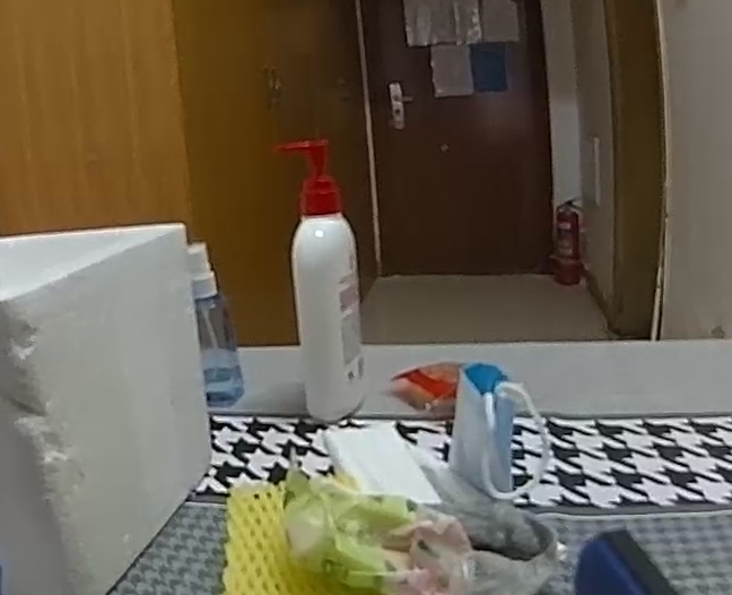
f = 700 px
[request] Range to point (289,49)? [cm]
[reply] 240.7cm
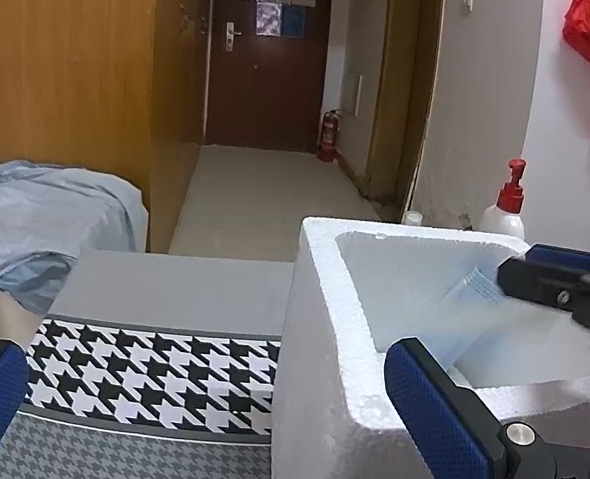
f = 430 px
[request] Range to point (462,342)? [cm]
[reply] 31.2cm
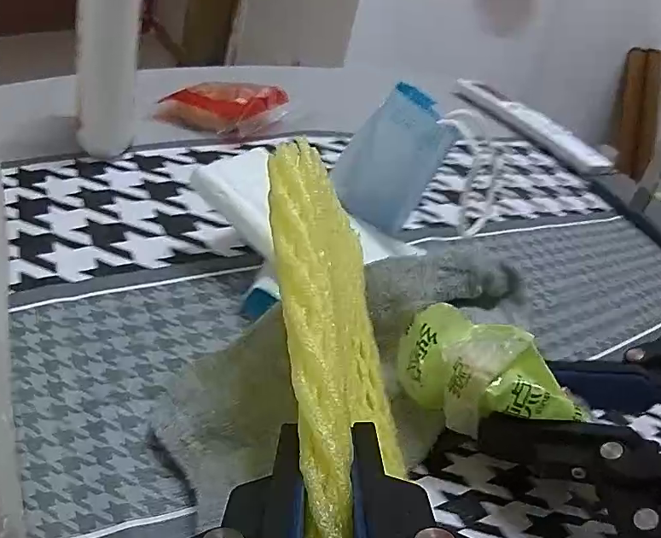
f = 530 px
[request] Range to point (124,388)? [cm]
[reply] 17.1cm
